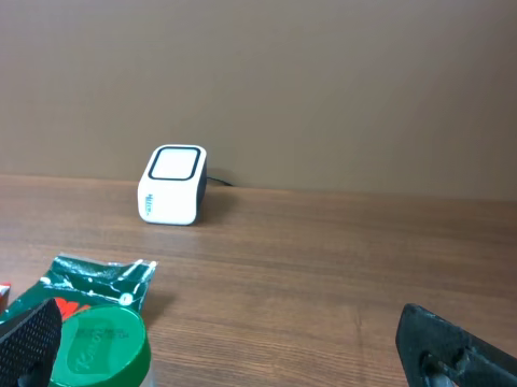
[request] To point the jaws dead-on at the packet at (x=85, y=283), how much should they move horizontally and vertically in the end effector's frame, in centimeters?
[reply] left 15.8cm, then down 17.6cm
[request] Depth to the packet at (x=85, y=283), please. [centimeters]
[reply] about 37.9cm
